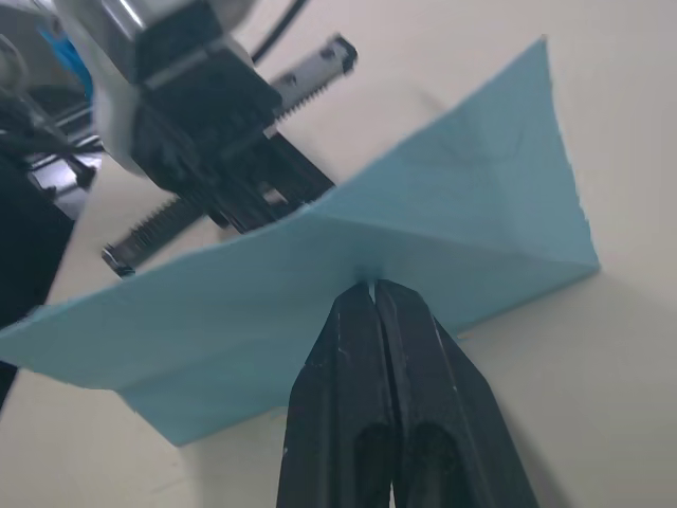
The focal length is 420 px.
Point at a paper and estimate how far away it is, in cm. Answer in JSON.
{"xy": [467, 216], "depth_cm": 9.2}
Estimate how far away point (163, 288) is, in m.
0.083
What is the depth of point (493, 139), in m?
0.084
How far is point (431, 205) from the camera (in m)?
0.087
